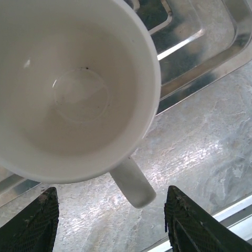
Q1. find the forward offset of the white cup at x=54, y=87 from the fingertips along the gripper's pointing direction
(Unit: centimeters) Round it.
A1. 9 cm

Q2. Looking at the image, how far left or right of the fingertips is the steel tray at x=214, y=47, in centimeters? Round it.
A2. right by 9 cm

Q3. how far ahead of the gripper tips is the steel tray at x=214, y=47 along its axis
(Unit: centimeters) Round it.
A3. 13 cm

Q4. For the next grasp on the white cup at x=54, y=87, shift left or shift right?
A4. left

